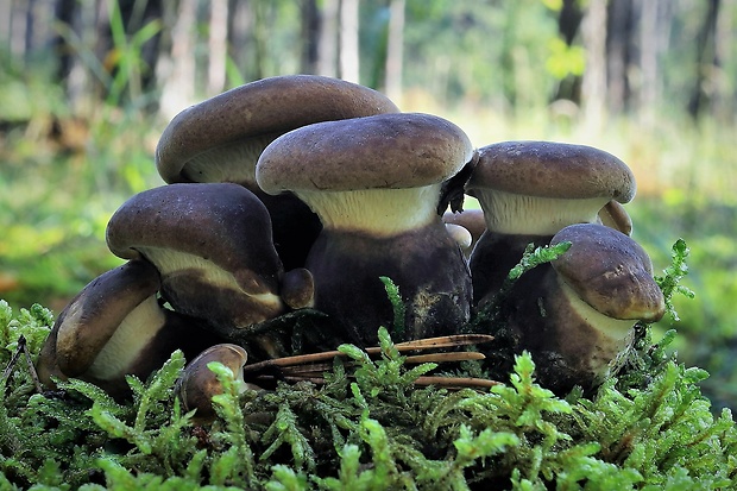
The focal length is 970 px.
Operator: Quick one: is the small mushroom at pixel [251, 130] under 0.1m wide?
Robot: Yes
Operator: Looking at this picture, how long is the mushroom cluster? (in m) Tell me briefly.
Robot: Based on the photo, the length of the mushroom cluster is estimated at 0.150m.
